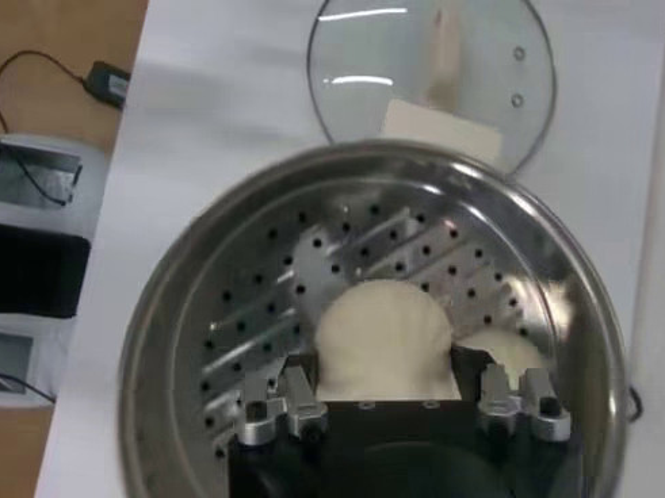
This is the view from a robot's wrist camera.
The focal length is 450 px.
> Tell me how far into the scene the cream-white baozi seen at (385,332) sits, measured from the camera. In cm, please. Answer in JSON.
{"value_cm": 21.3}
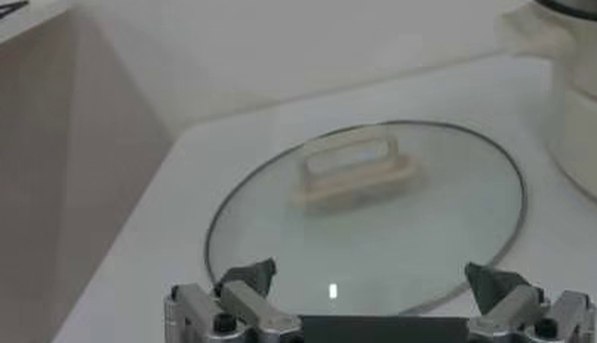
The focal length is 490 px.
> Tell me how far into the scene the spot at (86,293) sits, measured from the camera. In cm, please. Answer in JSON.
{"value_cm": 45.9}
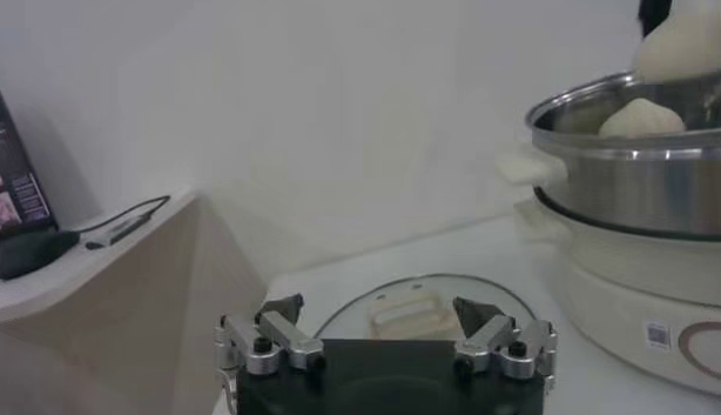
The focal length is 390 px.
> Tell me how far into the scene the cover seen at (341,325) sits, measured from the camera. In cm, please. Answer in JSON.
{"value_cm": 53.2}
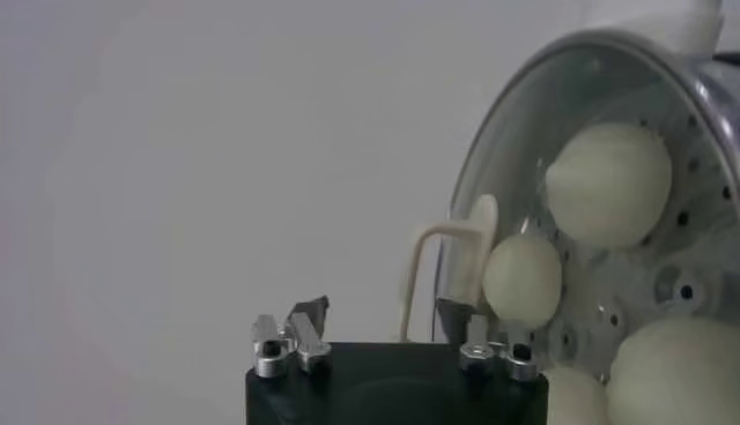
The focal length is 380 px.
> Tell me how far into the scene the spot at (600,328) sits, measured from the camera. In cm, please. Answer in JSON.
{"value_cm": 25.0}
